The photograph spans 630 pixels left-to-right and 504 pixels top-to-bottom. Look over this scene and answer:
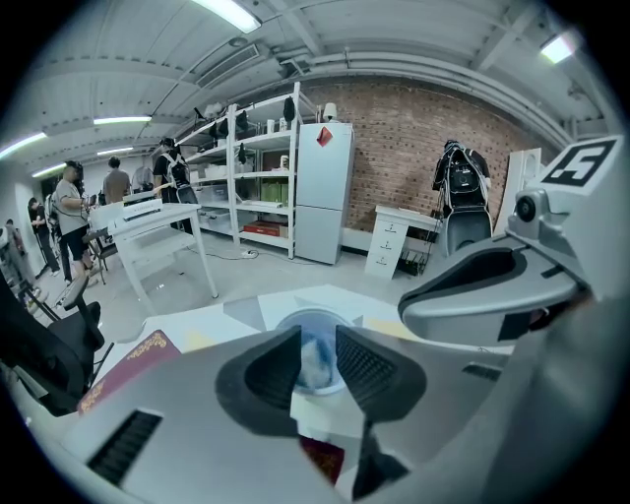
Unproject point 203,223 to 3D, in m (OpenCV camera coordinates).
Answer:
(-2.053, -0.543, 2.313)

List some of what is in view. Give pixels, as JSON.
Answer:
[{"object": "passport", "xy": [129, 364]}, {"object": "cup", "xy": [316, 318]}]

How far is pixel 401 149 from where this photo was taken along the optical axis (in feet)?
4.756

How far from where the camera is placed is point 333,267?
178.5 cm

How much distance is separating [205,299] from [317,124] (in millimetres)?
1932

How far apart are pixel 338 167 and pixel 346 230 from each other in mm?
1006

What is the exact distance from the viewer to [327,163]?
1.302 m

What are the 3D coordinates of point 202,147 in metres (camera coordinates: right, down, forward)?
(-2.418, -2.274, 2.303)

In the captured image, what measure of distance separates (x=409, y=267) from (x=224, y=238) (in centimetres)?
286.8

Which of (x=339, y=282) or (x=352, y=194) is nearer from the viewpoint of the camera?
(x=339, y=282)

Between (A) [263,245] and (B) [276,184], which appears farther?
(A) [263,245]

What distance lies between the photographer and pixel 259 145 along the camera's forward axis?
1640mm

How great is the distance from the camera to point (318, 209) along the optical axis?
1.522m

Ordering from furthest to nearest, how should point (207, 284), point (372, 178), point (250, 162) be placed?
point (250, 162) → point (372, 178) → point (207, 284)

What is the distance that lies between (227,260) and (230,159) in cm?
132.1

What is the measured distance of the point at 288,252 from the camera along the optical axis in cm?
184.7

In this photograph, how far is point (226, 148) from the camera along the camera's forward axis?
5.152 feet

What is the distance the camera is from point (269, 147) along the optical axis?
5.919ft
